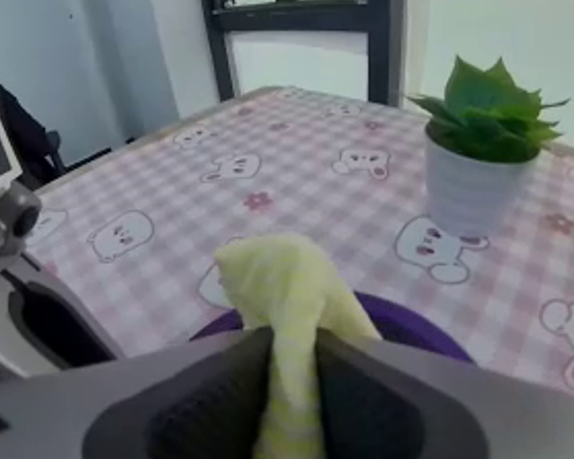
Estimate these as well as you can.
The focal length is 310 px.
**Estimate the camera's range to the folded yellow cloth seen at column 284, row 313.**
I'd estimate 11 cm.

**In three-dimensional space, how far apart are point column 525, row 196 and the folded yellow cloth seen at column 284, row 313?**
Roughly 36 cm in a straight line.

**Quick one: depth of point column 525, row 196?**
It's 32 cm away.

**Camera-to-point column 295, row 404 range?**
11 cm.

